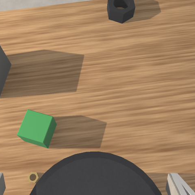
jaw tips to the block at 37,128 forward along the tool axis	4 inches
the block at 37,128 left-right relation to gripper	left
